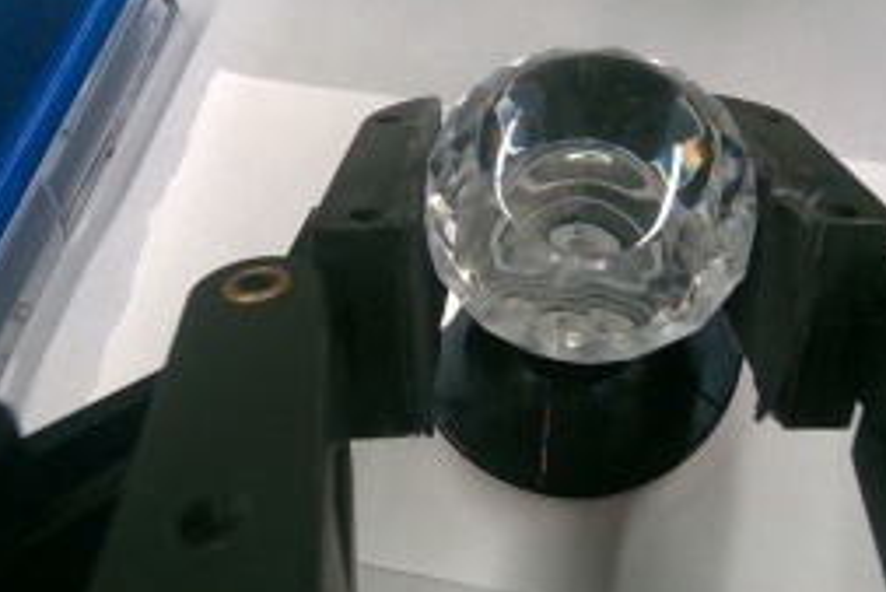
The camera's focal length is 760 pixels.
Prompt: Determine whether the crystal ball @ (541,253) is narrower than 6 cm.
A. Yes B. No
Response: A

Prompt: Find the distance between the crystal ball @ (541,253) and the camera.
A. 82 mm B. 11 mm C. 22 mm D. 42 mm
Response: A

